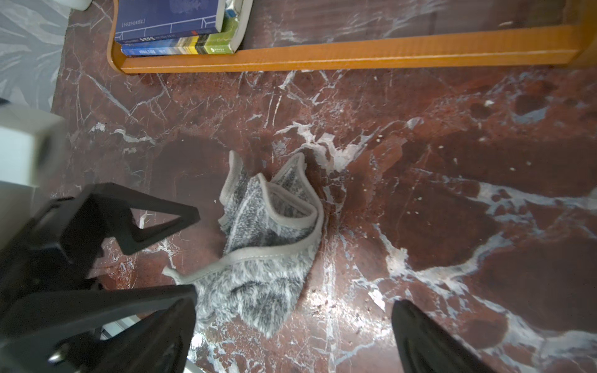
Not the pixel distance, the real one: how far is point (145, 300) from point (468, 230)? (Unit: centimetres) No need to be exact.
Taking depth into account, point (145, 300) and point (468, 230) are 22cm apart.
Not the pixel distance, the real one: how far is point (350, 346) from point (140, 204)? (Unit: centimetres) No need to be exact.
Taking depth into account, point (350, 346) and point (140, 204) are 22cm apart.
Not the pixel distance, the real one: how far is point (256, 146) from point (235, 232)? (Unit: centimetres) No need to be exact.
Taking depth into account, point (256, 146) and point (235, 232) are 10cm apart.
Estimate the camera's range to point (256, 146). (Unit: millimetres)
Point (256, 146) is at a depth of 234mm.
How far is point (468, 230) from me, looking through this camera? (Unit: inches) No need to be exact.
Point (468, 230) lies at roughly 6in from the camera.
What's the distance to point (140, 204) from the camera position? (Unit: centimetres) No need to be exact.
The distance from the camera to point (140, 204) is 18cm.
